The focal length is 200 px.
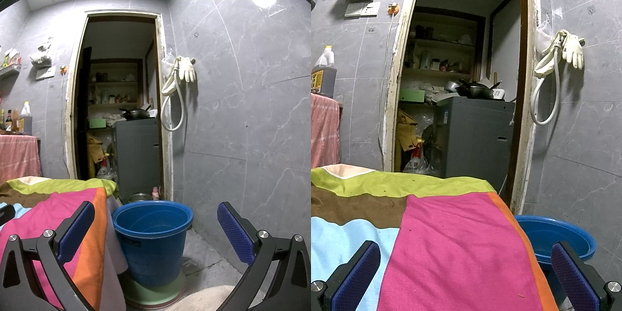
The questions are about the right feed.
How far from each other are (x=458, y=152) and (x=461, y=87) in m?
0.577

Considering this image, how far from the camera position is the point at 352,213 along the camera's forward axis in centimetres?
26.9

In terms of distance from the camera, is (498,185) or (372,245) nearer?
(372,245)

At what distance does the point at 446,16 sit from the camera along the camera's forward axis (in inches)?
78.70

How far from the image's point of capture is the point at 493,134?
4.679 ft

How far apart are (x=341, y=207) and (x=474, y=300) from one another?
0.255 meters

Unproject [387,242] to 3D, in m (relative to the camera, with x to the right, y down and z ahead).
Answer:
(-0.094, 0.100, 0.212)

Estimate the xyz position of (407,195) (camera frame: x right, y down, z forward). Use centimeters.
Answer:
(-12.0, 7.8, 39.3)

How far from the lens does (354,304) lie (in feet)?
0.208

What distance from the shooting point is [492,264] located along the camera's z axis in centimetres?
21.2

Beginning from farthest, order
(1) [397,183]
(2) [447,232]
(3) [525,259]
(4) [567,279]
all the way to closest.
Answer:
1. (1) [397,183]
2. (2) [447,232]
3. (3) [525,259]
4. (4) [567,279]

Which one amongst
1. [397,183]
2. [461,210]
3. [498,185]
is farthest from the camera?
[498,185]

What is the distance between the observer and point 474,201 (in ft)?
1.262

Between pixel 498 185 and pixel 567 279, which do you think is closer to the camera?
pixel 567 279

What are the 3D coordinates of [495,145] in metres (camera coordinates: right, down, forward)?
(0.208, -0.076, 1.445)

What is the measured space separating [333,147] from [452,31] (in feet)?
6.749

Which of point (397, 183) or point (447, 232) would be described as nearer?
point (447, 232)

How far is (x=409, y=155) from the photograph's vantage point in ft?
6.055

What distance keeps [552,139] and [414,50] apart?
69.25 inches

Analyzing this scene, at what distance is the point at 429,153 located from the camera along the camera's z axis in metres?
1.819

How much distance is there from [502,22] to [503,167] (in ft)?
4.917

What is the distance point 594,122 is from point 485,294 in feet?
2.844

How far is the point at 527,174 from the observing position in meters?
1.105
